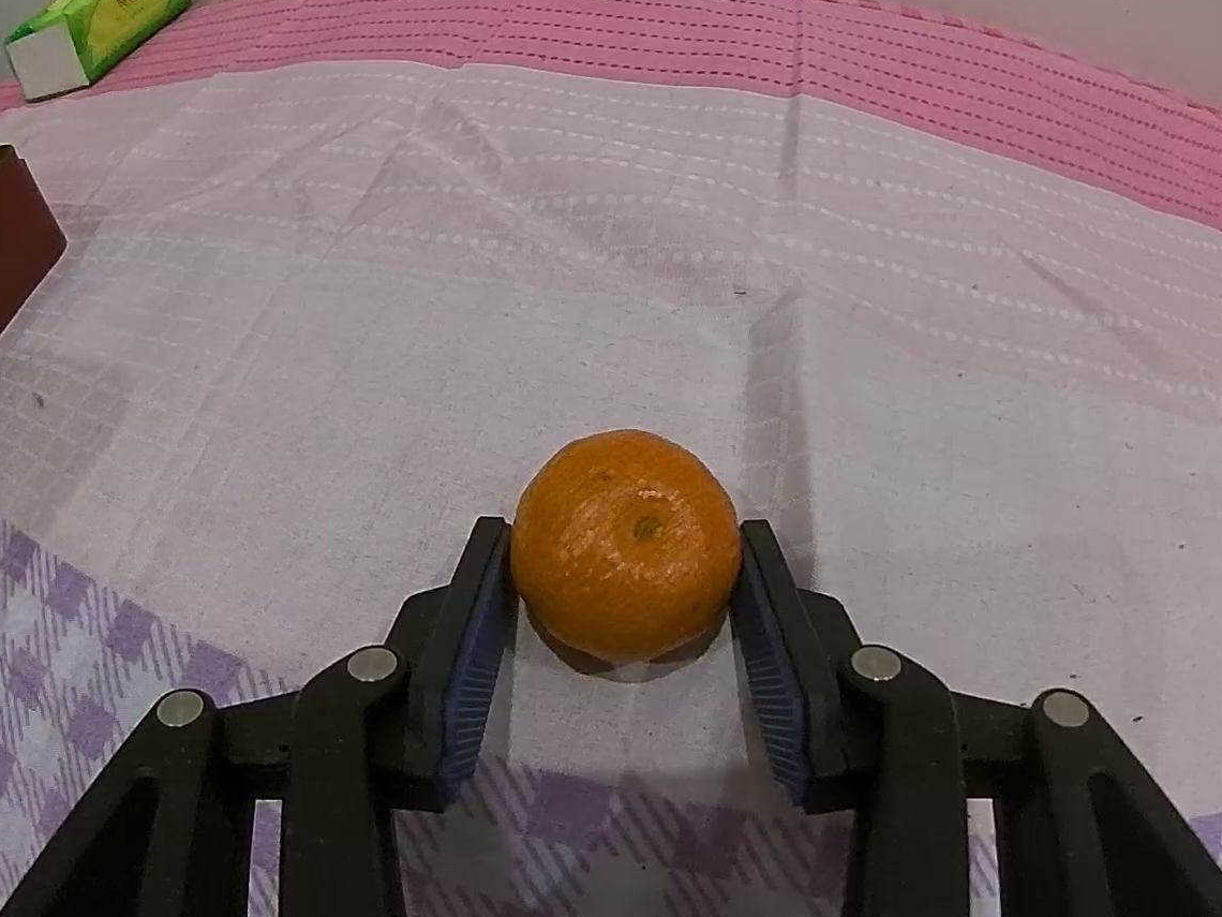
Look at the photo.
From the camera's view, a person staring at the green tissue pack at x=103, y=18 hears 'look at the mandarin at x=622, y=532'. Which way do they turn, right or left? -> Right.
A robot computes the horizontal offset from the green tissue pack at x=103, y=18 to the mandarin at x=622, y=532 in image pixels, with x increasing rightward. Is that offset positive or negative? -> Positive.
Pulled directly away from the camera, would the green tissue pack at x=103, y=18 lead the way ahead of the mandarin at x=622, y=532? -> Yes.
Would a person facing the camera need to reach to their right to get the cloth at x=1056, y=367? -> No.
